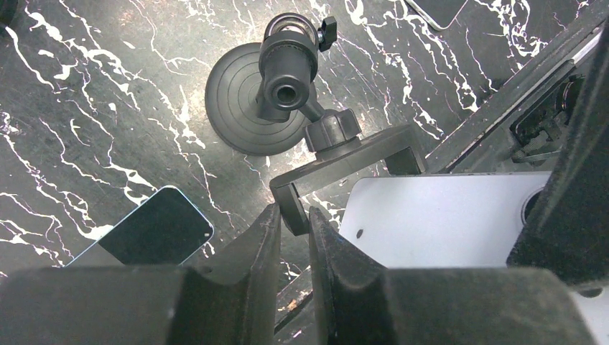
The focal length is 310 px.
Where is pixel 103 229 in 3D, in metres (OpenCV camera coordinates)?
(-0.190, 0.052, 0.302)

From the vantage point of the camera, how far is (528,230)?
8.0 cm

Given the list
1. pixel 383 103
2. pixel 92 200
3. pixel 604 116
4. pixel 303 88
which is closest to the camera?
pixel 604 116

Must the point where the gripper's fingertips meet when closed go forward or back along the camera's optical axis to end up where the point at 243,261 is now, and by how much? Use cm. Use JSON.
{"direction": "back", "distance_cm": 6.9}

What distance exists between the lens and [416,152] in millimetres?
148

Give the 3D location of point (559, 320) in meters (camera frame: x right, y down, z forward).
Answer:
(0.026, 0.014, 0.030)

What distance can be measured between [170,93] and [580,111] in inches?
12.02

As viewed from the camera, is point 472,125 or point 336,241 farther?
point 472,125

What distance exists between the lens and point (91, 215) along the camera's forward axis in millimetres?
298

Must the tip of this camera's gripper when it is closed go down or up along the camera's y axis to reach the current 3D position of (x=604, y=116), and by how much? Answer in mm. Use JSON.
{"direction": "up", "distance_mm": 31}

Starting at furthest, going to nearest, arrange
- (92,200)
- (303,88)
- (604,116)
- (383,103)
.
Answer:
(383,103), (92,200), (303,88), (604,116)

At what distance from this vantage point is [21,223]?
0.285 m

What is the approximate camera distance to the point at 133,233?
0.306m

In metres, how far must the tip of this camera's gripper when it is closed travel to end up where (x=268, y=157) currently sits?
0.188

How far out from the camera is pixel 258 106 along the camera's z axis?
12.48 inches

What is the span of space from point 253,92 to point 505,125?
0.326m

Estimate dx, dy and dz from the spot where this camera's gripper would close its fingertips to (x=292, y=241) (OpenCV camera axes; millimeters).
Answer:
(-5, 56, 199)

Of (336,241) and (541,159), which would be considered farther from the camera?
(541,159)

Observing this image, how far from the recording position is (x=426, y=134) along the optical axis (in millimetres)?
373

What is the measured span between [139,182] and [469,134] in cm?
38.4

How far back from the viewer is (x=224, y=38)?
308 millimetres

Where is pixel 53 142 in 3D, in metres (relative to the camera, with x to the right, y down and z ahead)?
(-0.226, -0.031, 0.283)

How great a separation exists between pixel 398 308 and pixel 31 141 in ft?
1.172

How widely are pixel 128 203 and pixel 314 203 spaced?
0.190m

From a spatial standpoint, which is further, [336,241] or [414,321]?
[336,241]

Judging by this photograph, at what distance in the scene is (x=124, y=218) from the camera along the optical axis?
304 millimetres

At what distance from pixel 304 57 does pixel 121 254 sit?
10.84 inches
